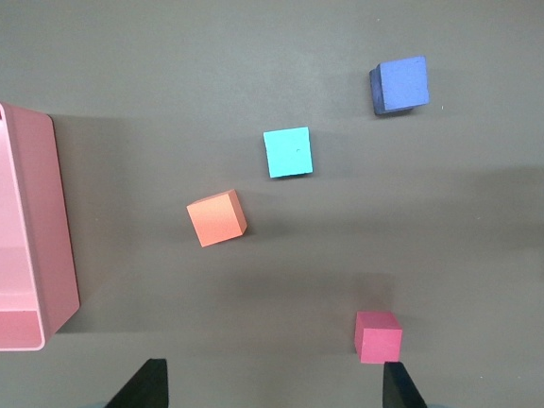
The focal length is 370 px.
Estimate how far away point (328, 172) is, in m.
0.546
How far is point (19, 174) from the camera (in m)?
0.444
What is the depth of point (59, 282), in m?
0.527
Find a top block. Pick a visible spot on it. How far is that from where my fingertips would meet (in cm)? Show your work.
Where the fingertips would meet: at (277, 369), depth ≈ 16.4 cm
Top block: at (399, 80), depth ≈ 46.1 cm
Ahead = object depth - fingertip depth = 46.1 - 16.4 = 29.7 cm
Right of the fingertips ≈ 13.5 cm
Down from the fingertips ≈ -25.2 cm
Straight-line distance = sqrt(ahead^2 + right^2 + down^2) = sqrt(29.7^2 + 13.5^2 + (-25.2)^2) = 41.2 cm
